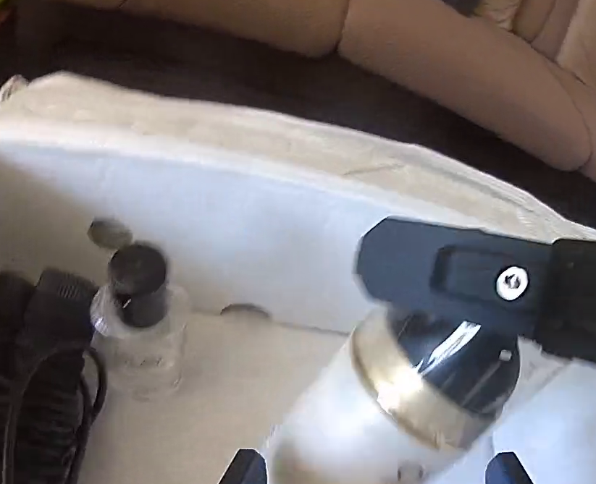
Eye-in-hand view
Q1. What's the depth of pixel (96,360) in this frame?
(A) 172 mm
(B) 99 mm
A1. (A) 172 mm

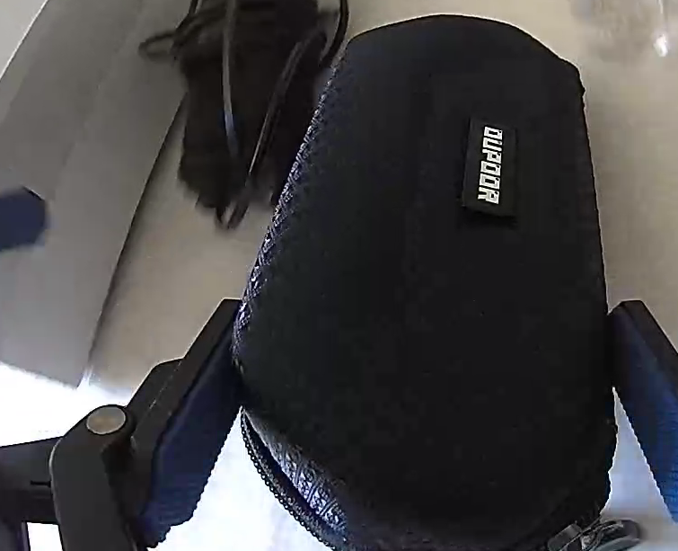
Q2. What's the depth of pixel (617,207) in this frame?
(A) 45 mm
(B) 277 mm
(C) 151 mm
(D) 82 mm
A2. (C) 151 mm

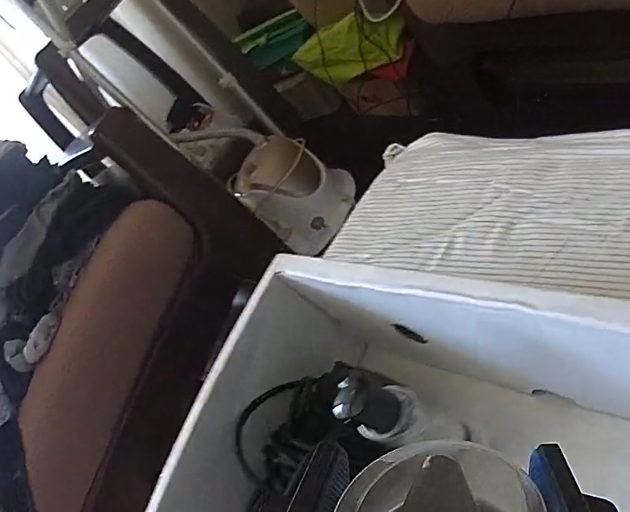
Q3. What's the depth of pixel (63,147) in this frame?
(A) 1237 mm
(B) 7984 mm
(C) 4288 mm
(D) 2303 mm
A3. (A) 1237 mm

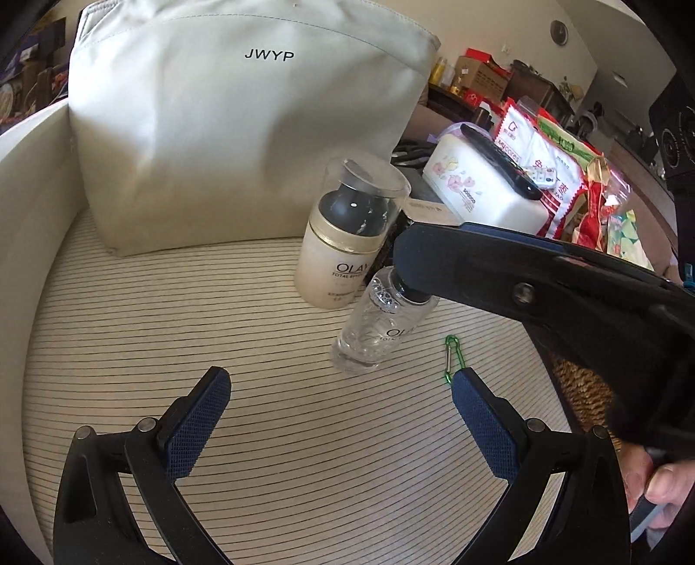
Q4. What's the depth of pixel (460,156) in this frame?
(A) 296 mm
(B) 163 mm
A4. (A) 296 mm

